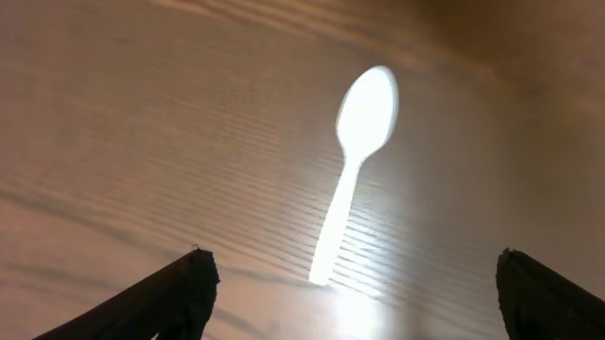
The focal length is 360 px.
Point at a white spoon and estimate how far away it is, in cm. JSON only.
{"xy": [370, 101], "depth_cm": 24.4}
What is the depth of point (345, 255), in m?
0.268
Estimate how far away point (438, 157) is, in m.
0.248
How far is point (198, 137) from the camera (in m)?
0.268
